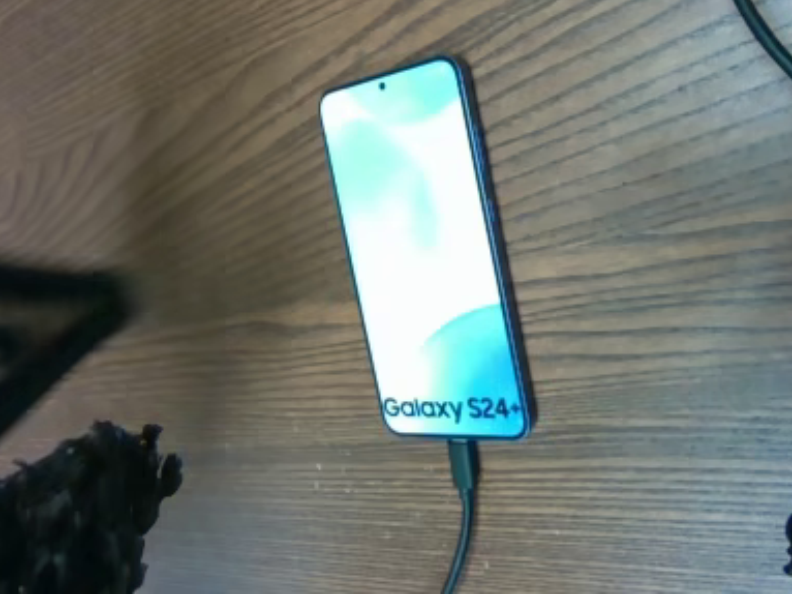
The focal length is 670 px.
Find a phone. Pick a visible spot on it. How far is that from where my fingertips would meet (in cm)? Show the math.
Where the fingertips would meet: at (482, 465), depth ≈ 9.5 cm
Phone: at (410, 172), depth ≈ 28.1 cm
Forward = object depth - fingertip depth = 28.1 - 9.5 = 18.6 cm
Right of the fingertips ≈ -3.1 cm
Down from the fingertips ≈ -5.4 cm
Distance = √(forward² + right² + down²) = √(18.6² + (-3.1)² + (-5.4)²) = 19.6 cm
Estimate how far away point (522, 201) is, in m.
0.268
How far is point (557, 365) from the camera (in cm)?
27.1
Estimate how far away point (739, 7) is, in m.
0.219
